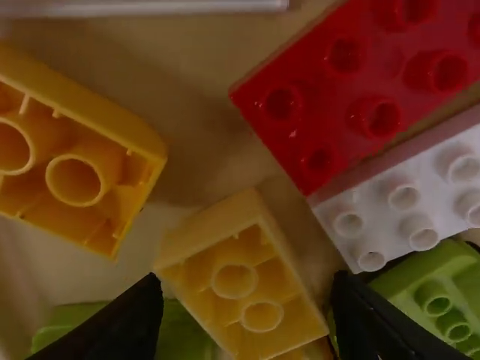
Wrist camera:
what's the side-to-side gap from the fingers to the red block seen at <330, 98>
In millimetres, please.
Right: 20 mm.
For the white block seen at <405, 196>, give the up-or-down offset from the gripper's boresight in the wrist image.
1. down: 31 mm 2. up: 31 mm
2
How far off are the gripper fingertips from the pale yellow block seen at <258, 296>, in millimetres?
8 mm.
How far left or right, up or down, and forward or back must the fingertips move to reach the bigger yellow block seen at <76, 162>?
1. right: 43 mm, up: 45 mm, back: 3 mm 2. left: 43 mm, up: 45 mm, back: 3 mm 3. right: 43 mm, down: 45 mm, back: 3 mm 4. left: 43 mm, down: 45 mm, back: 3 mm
2
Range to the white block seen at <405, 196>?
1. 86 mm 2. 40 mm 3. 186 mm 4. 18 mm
1
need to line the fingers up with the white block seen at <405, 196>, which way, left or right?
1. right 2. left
1
